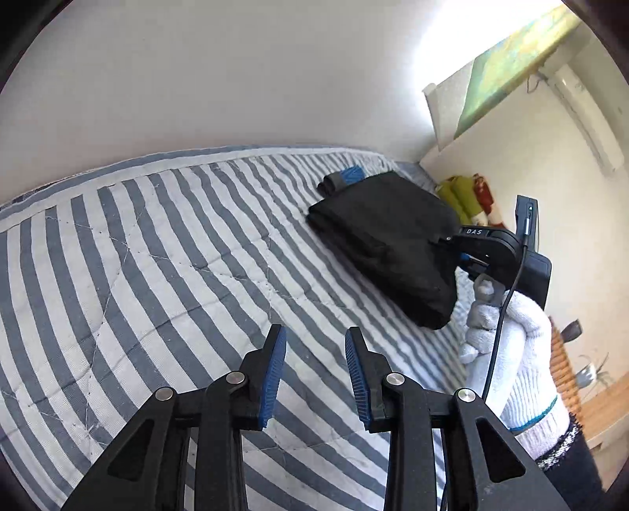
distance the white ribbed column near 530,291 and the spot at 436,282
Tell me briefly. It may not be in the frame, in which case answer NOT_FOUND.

NOT_FOUND

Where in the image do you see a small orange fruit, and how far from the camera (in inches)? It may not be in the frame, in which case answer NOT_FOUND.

NOT_FOUND

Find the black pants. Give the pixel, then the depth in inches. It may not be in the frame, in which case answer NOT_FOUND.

393,239, 9.4 inches

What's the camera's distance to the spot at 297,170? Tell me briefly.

The camera is 11.6 inches from the spot at 297,170.

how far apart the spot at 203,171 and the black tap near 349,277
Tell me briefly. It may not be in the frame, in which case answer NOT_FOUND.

NOT_FOUND

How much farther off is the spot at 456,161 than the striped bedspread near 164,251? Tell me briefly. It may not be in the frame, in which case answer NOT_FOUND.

That's about 49.5 inches.

